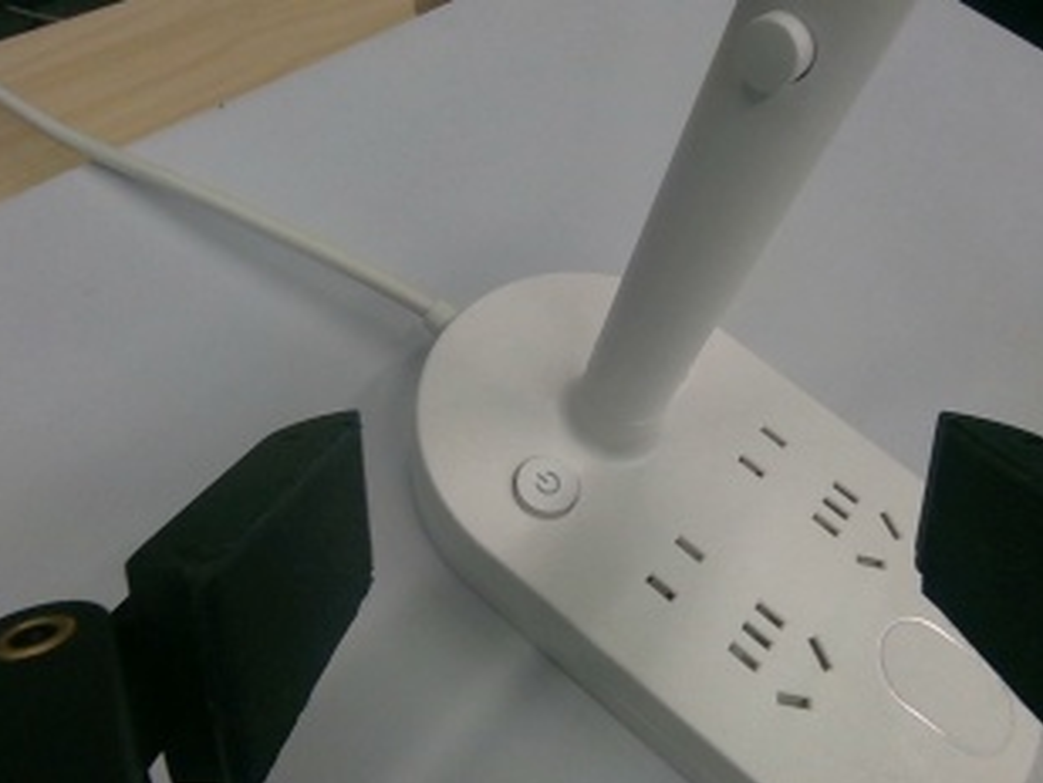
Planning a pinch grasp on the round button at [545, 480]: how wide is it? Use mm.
approx. 16 mm
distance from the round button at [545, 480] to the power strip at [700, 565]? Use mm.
approx. 43 mm
